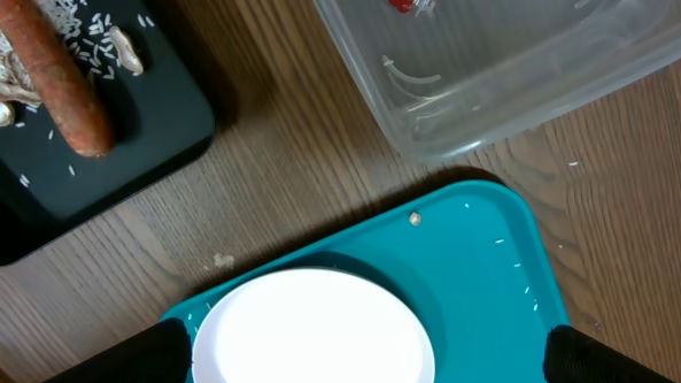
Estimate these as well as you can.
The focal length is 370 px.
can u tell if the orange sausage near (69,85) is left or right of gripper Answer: Left.
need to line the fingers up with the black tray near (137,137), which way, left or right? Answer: Left.
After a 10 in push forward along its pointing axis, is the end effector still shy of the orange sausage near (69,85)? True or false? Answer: False.
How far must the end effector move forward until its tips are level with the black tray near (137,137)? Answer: Approx. 170 mm.
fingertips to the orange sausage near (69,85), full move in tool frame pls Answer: Left by 174 mm, up by 42 mm, forward by 153 mm.
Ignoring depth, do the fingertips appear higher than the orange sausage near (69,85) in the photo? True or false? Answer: False.
